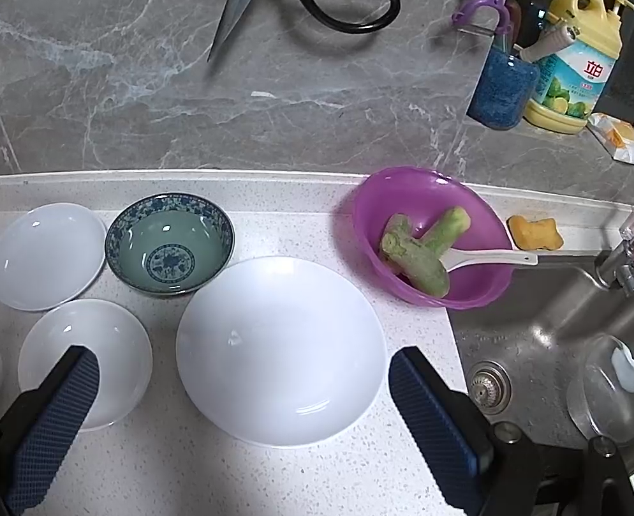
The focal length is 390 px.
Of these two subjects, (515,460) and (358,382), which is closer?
(515,460)

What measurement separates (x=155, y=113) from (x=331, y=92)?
0.20 metres

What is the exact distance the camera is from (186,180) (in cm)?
45.1

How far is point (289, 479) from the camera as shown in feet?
1.05

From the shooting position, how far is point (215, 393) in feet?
1.16

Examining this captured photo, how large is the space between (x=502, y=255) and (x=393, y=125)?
20.5 centimetres

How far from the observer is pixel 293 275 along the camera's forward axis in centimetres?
45.4

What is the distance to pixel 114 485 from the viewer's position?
275 millimetres

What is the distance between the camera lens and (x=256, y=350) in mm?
392

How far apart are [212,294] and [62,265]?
0.19m

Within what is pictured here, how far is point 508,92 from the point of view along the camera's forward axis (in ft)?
1.37

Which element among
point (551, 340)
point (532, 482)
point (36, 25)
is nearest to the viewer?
point (532, 482)

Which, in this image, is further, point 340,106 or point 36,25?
point 340,106

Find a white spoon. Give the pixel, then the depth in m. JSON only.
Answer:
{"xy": [490, 257], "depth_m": 0.446}

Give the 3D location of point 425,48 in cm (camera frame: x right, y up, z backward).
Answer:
(12.8, 22.2, -36.9)

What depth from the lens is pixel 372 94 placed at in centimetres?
41.1

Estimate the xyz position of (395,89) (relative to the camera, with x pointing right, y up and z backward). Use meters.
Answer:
(0.095, 0.187, -0.408)

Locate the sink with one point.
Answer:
[580,343]

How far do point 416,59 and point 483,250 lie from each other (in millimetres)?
249
